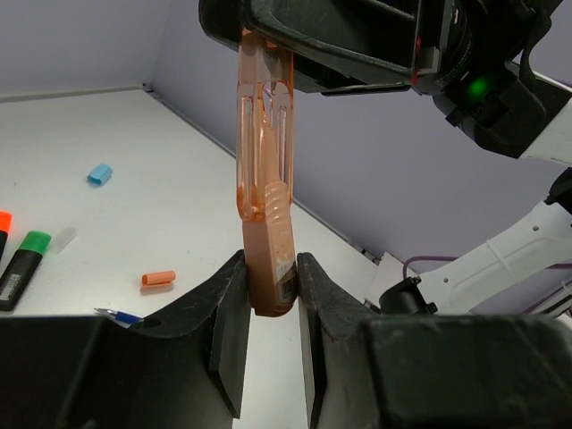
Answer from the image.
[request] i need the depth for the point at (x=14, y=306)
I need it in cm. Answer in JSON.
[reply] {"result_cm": 36.5}
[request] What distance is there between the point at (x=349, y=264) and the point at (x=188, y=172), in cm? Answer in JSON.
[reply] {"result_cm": 36.9}
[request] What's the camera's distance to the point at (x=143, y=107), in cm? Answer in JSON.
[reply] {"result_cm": 78.8}
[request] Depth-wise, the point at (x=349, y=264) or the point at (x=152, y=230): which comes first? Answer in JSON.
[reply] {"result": "point at (x=152, y=230)"}
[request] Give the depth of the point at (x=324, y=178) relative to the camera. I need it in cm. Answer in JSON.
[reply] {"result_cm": 79.6}
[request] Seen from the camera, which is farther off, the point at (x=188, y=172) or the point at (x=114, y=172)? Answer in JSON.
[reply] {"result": "point at (x=188, y=172)"}
